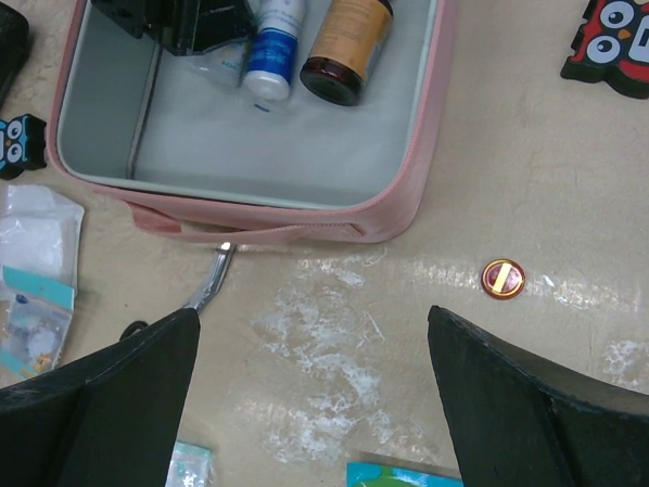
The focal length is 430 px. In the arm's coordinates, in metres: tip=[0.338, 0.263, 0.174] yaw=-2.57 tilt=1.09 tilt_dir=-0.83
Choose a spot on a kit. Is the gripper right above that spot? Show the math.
Kit: pixel (177, 146)
Going straight down, the gripper lands at: (382, 333)
Gap right in the picture ≈ -0.162 m
Gap up in the picture ≈ 0.154 m
Picture right, in the arm's axes = (cos(yaw), sin(yaw)) = (cos(-2.57), sin(-2.57)) = (-0.841, -0.541)
Picture up, in the arm's axes = (-sin(yaw), cos(yaw)) = (0.541, -0.841)
Move = gap right × picture right + gap up × picture up = -0.162 × (-0.841, -0.541) + 0.154 × (0.541, -0.841) = (0.220, -0.042) m
Target = tip + move = (0.338, 0.263) + (0.220, -0.042) = (0.558, 0.221) m
Distance to move = √(0.220² + (-0.042)²) = 0.224 m
Lined up (within 0.02 m)? 0.224 ≥ 0.02, so no
